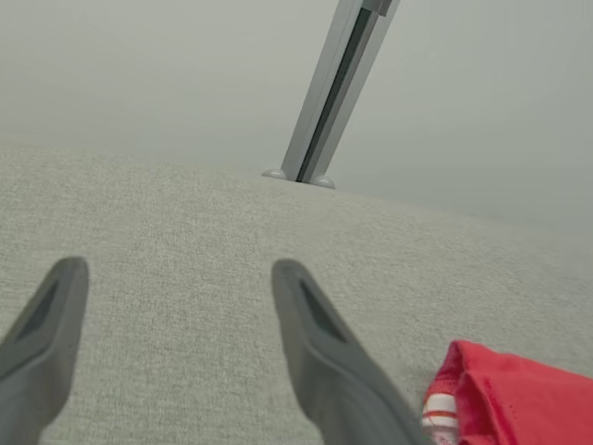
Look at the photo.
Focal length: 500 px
**Question:** which is deeper the surface at (306, 397) or the surface at (117, 44)
**Answer:** the surface at (117, 44)

**Question:** From where the camera stands, is the surface at (383, 406) or the surface at (146, 88) closer?
**Answer:** the surface at (383, 406)

**Question:** The surface at (337, 153) vs the surface at (36, 367), which is nearer the lens?
**Answer:** the surface at (36, 367)

**Question:** How far away from the viewer does the surface at (345, 430) sit? A rough figure will do. Write numbers in words.
**Answer:** seven centimetres

